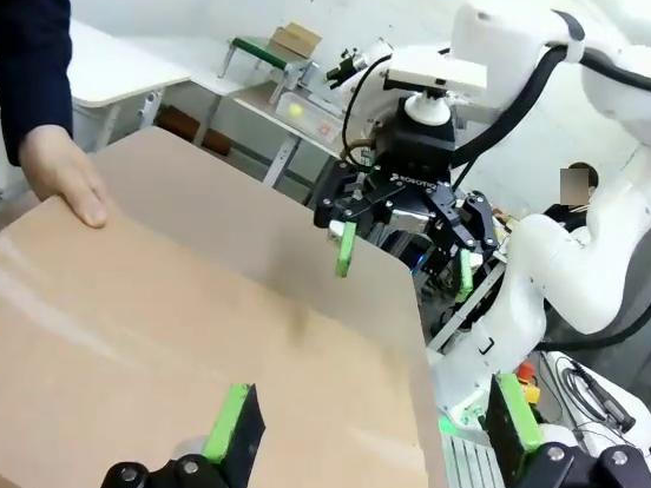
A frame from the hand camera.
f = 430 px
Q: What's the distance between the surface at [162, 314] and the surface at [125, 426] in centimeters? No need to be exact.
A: Somewhere around 10 cm.
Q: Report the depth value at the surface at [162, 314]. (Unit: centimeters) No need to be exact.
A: I'd say 28 cm.
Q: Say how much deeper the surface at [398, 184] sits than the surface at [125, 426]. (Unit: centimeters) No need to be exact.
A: By about 15 cm.
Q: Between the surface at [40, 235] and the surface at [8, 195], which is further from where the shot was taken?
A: the surface at [8, 195]
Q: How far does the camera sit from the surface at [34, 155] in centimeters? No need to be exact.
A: Depth: 31 cm.
